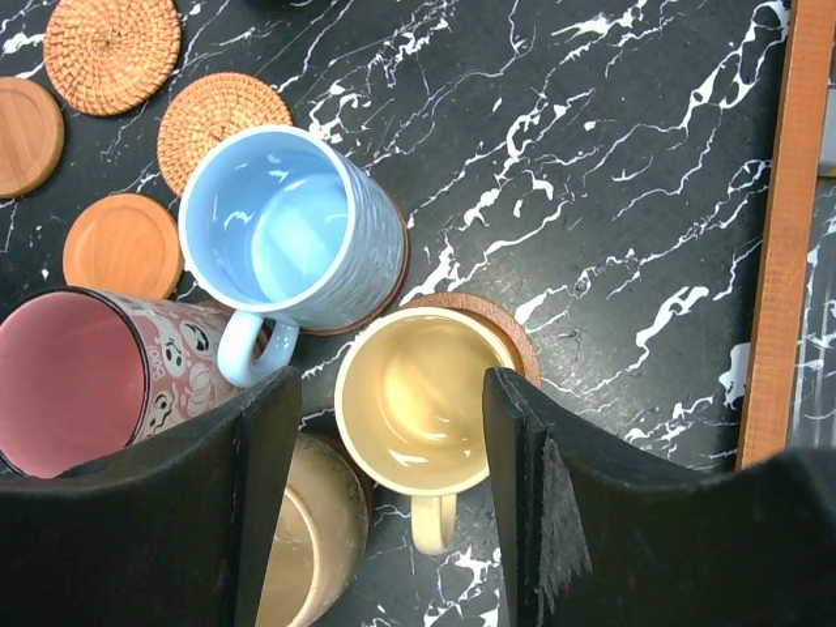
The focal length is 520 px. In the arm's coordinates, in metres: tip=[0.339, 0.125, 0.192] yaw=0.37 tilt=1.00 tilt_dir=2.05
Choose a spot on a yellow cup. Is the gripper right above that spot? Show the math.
Yellow cup: at (418, 393)
Spot straight below the gripper: (443, 375)
Error right in the picture ≈ -0.014 m
Error up in the picture ≈ -0.012 m
Picture right, in the arm's axes = (cos(yaw), sin(yaw)) = (cos(0.37), sin(0.37)) = (0.932, 0.362)
Picture up, in the arm's axes = (-sin(yaw), cos(yaw)) = (-0.362, 0.932)
Move = error right * picture right + error up * picture up = -0.014 * (0.932, 0.362) + (-0.012) * (-0.362, 0.932) = (-0.009, -0.016) m
New position = tip + move = (0.339, 0.125) + (-0.009, -0.016) = (0.330, 0.109) m
Length of the move = sqrt((-0.009)^2 + (-0.016)^2) = 0.018 m
Lined up (within 0.02 m)? 0.018 < 0.02, so yes
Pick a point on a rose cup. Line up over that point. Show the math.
Rose cup: at (72, 379)
Spot straight below the gripper: (443, 375)
Error right in the picture ≈ -0.181 m
Error up in the picture ≈ -0.003 m
Picture right, in the arm's axes = (cos(yaw), sin(yaw)) = (cos(0.37), sin(0.37)) = (0.932, 0.362)
Picture up, in the arm's axes = (-sin(yaw), cos(yaw)) = (-0.362, 0.932)
Move = error right * picture right + error up * picture up = -0.181 * (0.932, 0.362) + (-0.003) * (-0.362, 0.932) = (-0.168, -0.068) m
New position = tip + move = (0.339, 0.125) + (-0.168, -0.068) = (0.171, 0.057) m
Length of the move = sqrt((-0.168)^2 + (-0.068)^2) = 0.181 m
Already lined up (within 0.02 m)? 0.181 >= 0.02, so no
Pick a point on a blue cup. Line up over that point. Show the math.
Blue cup: at (294, 222)
Spot straight below the gripper: (443, 375)
Error right in the picture ≈ -0.093 m
Error up in the picture ≈ 0.095 m
Picture right, in the arm's axes = (cos(yaw), sin(yaw)) = (cos(0.37), sin(0.37)) = (0.932, 0.362)
Picture up, in the arm's axes = (-sin(yaw), cos(yaw)) = (-0.362, 0.932)
Move = error right * picture right + error up * picture up = -0.093 * (0.932, 0.362) + 0.095 * (-0.362, 0.932) = (-0.121, 0.055) m
New position = tip + move = (0.339, 0.125) + (-0.121, 0.055) = (0.218, 0.180) m
Length of the move = sqrt((-0.121)^2 + 0.055^2) = 0.133 m
Already lined up (within 0.02 m)? 0.133 >= 0.02, so no
